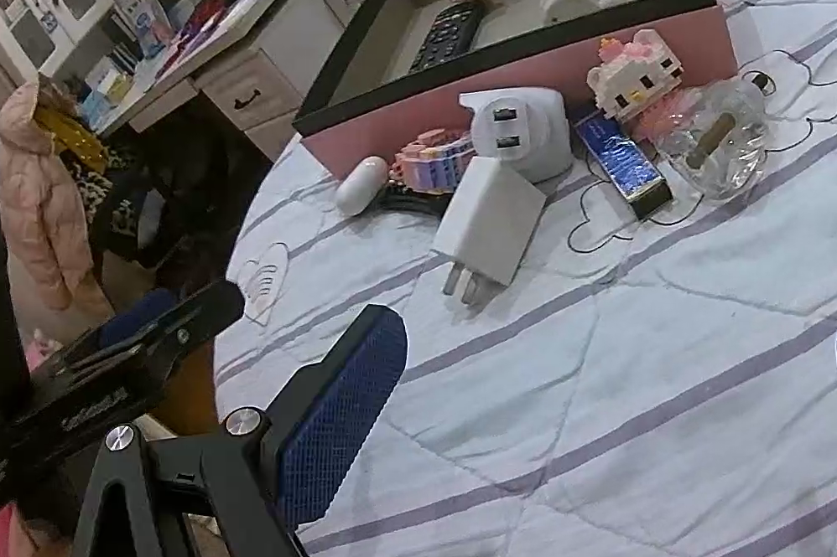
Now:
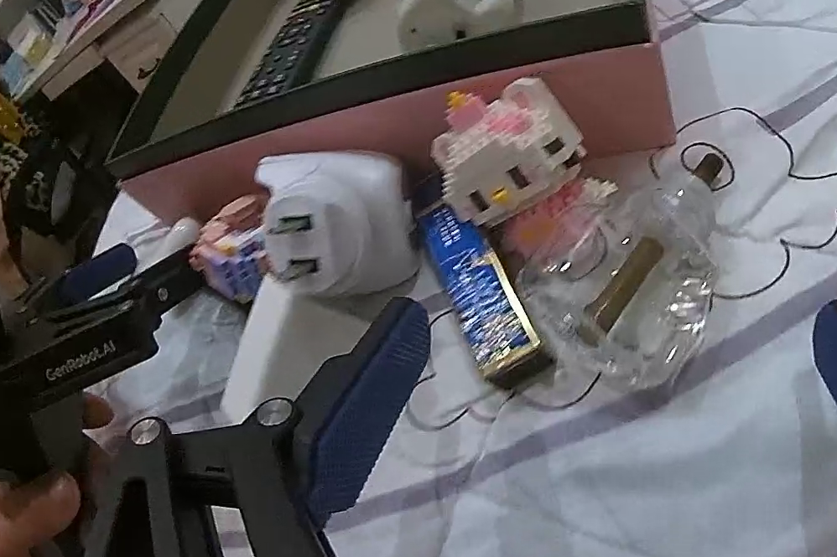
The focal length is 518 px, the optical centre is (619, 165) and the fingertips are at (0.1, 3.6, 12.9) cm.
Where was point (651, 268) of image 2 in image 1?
[729, 131]
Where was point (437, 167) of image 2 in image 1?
[589, 90]
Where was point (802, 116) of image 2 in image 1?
[816, 51]
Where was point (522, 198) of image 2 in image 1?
[649, 95]
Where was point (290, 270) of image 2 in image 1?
[496, 149]
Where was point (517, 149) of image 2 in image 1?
[646, 64]
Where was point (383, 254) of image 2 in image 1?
[556, 146]
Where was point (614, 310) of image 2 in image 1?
[708, 149]
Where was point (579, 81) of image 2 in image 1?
[677, 34]
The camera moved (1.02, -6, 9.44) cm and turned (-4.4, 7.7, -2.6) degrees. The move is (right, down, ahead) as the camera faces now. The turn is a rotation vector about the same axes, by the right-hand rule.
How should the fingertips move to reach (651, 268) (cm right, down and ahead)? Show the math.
Match in image 1: (729, 131)
Lens distortion: small
Without the rotation = (729, 131) rotated by (4.4, -7.7, 2.6) degrees = (661, 95)
Parallax in y = 95 − 268 = -173 px
Pixels from centre = 95 − 165 = -70 px
Depth = (focal length × move down − pixels from centre × move ahead) / parallax = (518 × (-6) − (-70) × 9.44) / (-173) = (-3108 − (-660.8)) / (-173) = -2447.2 / (-173) = 14.1 cm
Right of the camera = (x − centre x) × depth / focal length = (651 − 619) × 14.1 / 518 = 0.9 cm
Down from the camera = (y − centre y) × depth / focal length = (268 − 165) × 14.1 / 518 = 2.8 cm
From the fingertips = (right, down, depth) − fingertips = (0.9, 2.8, 14.1) − (0.1, 3.6, 12.9) = (0.8, -0.8, 1.2) cm
If I closed now, would that point be between the fingertips? maybe
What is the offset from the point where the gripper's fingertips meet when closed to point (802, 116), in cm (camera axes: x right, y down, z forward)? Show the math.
Match in image 1: (816, 51)
Lens distortion: too large to triangulate
Depth ≈ 17.0 cm
Right of the camera ≈ 6.3 cm
Down from the camera ≈ -1.7 cm
From the fingertips = (right, down, depth) − fingertips = (6.3, -1.7, 17.0) − (0.1, 3.6, 12.9) = (6.2, -5.3, 4.1) cm
If I closed now, would that point be between the fingertips? no
